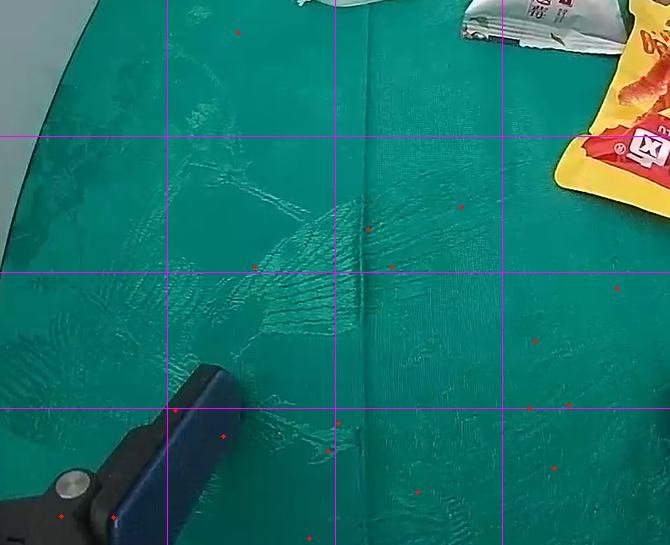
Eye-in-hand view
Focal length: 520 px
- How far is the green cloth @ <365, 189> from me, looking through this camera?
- The depth is 0.137 meters.
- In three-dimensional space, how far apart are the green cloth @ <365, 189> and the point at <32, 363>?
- They're about 0.111 meters apart.
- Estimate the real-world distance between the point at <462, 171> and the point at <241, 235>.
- Around 0.061 meters, point to point.
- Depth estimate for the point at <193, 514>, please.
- That's 0.110 meters.
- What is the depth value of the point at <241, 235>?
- Close to 0.138 meters.
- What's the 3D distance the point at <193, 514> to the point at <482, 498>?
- Roughly 0.065 meters.
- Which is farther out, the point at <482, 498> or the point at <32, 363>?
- The point at <32, 363> lies farther out.
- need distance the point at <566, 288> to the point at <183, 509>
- Just about 0.097 meters.
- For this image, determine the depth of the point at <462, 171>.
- The point at <462, 171> sits about 0.133 meters away.
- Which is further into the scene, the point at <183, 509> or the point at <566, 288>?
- The point at <566, 288> sits farther back.
